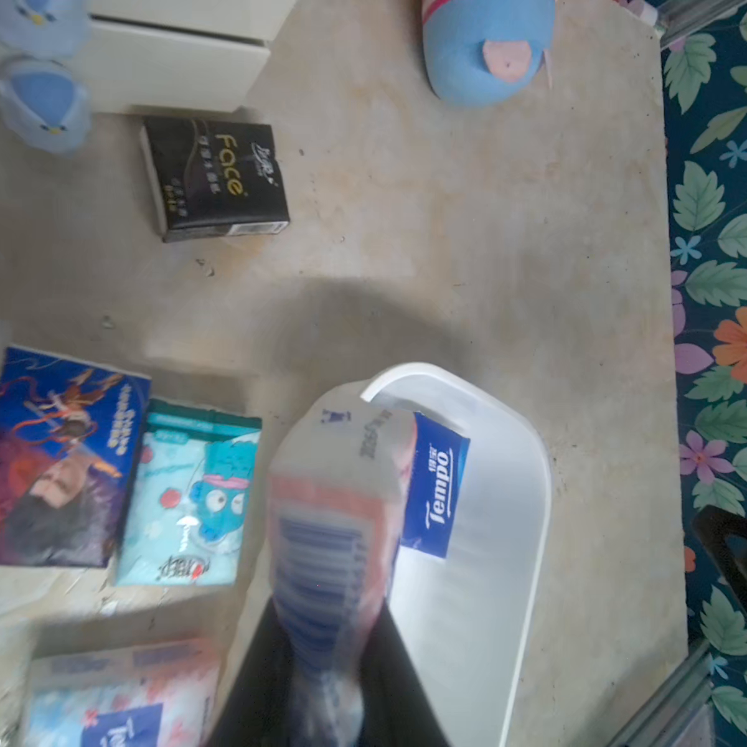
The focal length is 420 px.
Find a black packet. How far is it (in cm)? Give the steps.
Location: (211, 164)
Opposite edges: (151, 179), (280, 169)
Size in pixels = sqrt((280 - 151)^2 + (179 - 169)^2) = 129 px
Actual size ≈ 6.2 cm
Depth = focal length * actual size / size in pixels = 420 * 6.2 / 129 = 20.2 cm
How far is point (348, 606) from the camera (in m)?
0.070
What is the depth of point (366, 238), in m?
0.268
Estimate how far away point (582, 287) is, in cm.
39.9
